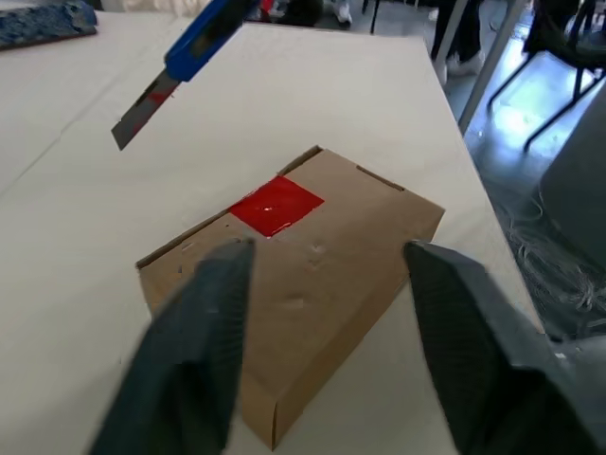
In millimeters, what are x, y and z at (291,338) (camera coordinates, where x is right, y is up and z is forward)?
(-4, -43, 144)

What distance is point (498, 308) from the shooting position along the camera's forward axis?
0.067m

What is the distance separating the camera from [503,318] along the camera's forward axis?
6.5cm

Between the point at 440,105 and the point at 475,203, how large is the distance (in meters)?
0.160

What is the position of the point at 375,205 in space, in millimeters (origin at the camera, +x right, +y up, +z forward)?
(40, 12, 201)

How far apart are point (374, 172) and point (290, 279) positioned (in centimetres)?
18.0

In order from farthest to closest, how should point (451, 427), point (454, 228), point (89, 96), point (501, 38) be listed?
point (501, 38), point (89, 96), point (454, 228), point (451, 427)

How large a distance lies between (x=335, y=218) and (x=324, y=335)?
0.067 metres

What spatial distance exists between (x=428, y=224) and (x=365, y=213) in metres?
0.033

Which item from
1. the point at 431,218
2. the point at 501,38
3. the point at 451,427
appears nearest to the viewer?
the point at 451,427

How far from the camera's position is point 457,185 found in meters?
0.305

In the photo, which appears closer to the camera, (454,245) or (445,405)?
(445,405)

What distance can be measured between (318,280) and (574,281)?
1073 millimetres

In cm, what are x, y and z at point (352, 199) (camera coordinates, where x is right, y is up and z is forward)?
(2.8, 1.6, 20.3)

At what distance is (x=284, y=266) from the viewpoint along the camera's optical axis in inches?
6.64

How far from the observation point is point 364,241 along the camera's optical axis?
182 millimetres

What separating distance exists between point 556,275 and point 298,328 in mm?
1069

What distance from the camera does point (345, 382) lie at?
185 mm

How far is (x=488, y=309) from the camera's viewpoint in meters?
0.066

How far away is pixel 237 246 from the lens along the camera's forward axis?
9.7cm

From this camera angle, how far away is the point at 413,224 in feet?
0.633

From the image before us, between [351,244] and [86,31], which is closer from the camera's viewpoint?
[351,244]

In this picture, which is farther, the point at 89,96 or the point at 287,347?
the point at 89,96
